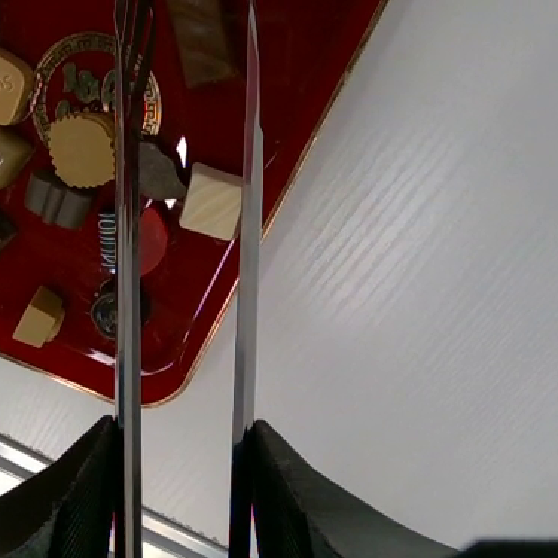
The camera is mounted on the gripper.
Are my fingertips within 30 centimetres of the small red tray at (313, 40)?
yes
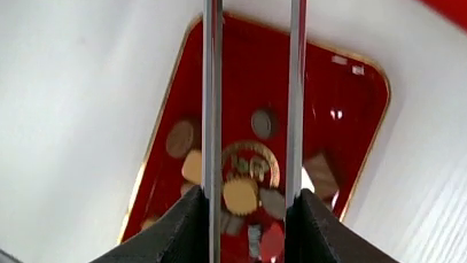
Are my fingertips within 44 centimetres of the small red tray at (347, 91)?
yes
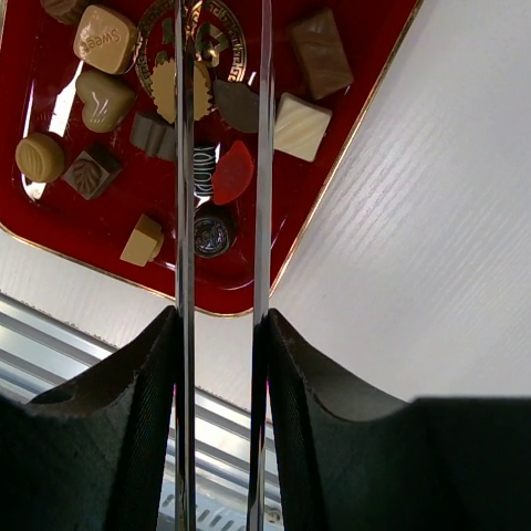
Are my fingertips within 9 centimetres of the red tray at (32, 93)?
no
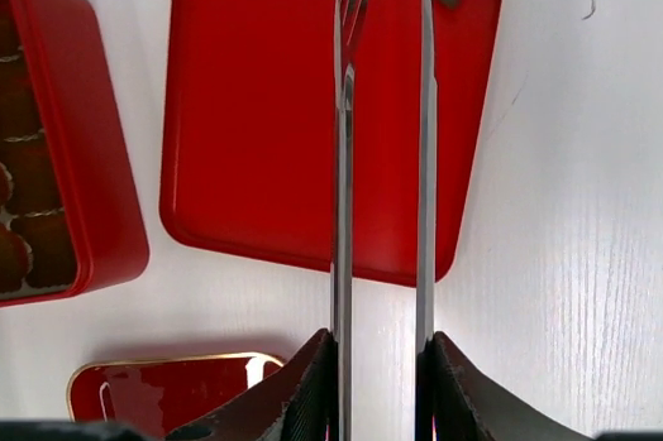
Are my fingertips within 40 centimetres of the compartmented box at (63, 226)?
yes
